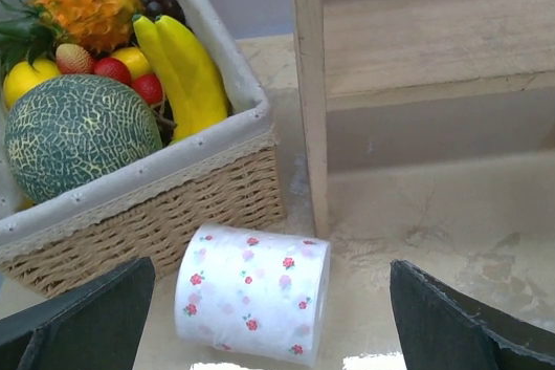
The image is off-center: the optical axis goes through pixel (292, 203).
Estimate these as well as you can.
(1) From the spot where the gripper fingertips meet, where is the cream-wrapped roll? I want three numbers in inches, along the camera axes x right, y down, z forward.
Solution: (-0.9, 1.7, 6.8)
